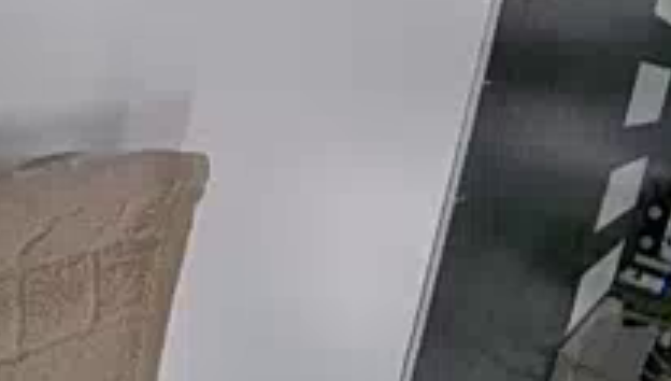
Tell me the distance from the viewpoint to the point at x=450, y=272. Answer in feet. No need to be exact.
Approx. 12 ft.
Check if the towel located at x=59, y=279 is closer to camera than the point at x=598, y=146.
Yep.
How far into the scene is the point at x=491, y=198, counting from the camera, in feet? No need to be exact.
Approx. 13 ft.
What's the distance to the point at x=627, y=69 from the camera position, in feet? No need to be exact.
Approx. 19 ft.
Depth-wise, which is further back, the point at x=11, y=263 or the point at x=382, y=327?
The point at x=382, y=327.
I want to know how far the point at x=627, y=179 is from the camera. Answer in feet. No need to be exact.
Approx. 23 ft.
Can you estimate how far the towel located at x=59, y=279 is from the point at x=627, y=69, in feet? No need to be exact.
Approx. 20 ft.
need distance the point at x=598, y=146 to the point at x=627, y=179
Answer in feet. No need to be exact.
Approx. 5 ft.
